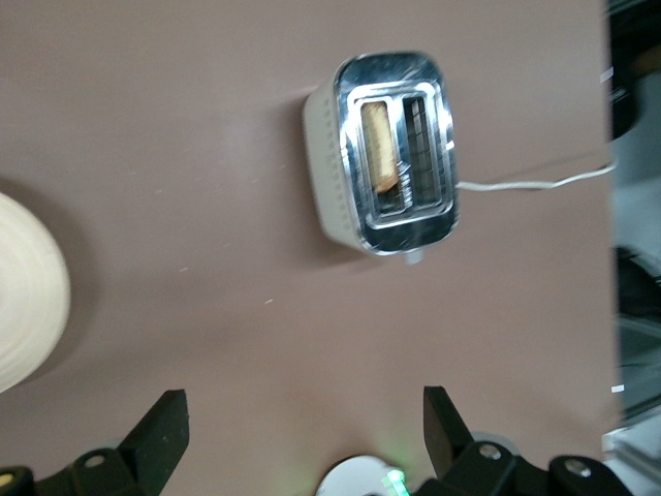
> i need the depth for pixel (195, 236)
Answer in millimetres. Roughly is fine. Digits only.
598
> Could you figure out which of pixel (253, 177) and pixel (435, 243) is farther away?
pixel (253, 177)
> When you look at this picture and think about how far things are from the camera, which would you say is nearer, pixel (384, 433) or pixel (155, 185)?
pixel (155, 185)
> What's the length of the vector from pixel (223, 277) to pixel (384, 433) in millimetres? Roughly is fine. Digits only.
424
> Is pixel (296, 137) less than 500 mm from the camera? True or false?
False
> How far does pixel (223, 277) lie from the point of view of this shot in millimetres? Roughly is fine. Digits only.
619
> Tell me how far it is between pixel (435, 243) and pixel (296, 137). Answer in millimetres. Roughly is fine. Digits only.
271
